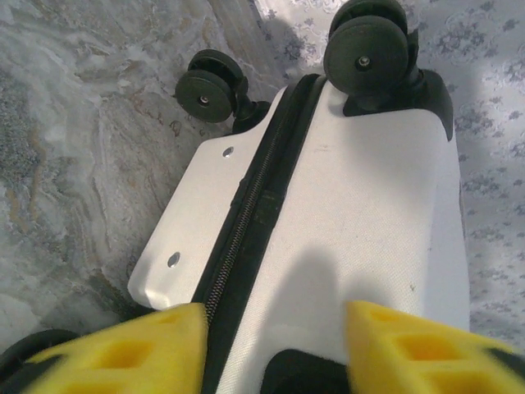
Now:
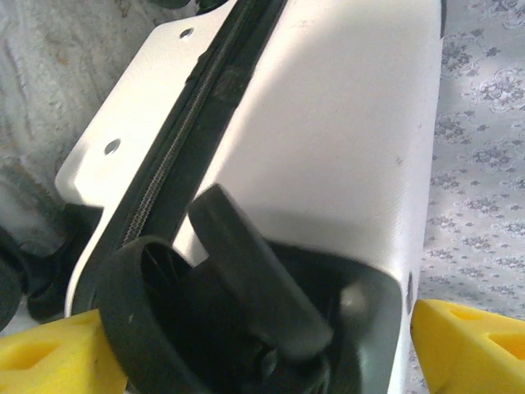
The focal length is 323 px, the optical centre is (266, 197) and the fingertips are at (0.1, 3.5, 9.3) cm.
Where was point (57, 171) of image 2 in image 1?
[128, 275]
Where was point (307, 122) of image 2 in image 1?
[331, 248]
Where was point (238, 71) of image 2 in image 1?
[273, 196]
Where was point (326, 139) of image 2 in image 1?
[348, 265]
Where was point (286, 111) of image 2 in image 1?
[314, 235]
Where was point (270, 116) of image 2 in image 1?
[301, 239]
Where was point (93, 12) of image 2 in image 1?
[154, 139]
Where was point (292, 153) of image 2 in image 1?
[321, 278]
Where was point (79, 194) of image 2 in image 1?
[149, 301]
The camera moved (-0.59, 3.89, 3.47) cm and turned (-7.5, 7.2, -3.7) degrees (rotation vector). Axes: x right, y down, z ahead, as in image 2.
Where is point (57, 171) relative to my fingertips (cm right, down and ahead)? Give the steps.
In image 1: (128, 275)
Lens distortion: small
Corrected for the turn = (128, 275) rotated by (7.5, -7.2, 3.7) degrees = (77, 224)
Disparity in y = 224 − 171 = 53 px
Pixels from centre = 224 − 197 = 27 px
Depth = (focal length × move down − pixels from centre × move ahead) / disparity = (323 × 3.89 − 27 × 3.47) / 53 = (1256.47 − 93.69) / 53 = 1162.78 / 53 = 21.9 cm
Right of the camera ≈ -14.4 cm
Down from the camera ≈ -1.8 cm
Offset = (right, down, depth) − fingertips = (-14.4, -1.8, 21.9) − (0.1, 3.5, 9.3) = (-14.5, -5.3, 12.6) cm
Between the fingers? no
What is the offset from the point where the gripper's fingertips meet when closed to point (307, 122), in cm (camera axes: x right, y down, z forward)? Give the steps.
In image 1: (331, 248)
Lens distortion: small
Corrected for the turn = (331, 248) rotated by (7.5, -7.2, 3.7) degrees = (287, 207)
Disparity in y = 207 − 122 = 85 px
Pixels from centre = 207 − 197 = 10 px
Depth = (focal length × move down − pixels from centre × move ahead) / disparity = (323 × 3.89 − 10 × 3.47) / 85 = (1256.47 − 34.7) / 85 = 1221.77 / 85 = 14.4 cm
Right of the camera = (x − centre x) × depth / focal length = (307 − 266) × 14.4 / 323 = 1.8 cm
Down from the camera = (y − centre y) × depth / focal length = (122 − 197) × 14.4 / 323 = -3.3 cm
Offset = (right, down, depth) − fingertips = (1.8, -3.3, 14.4) − (0.1, 3.5, 9.3) = (1.7, -6.8, 5.1) cm
Between the fingers? no
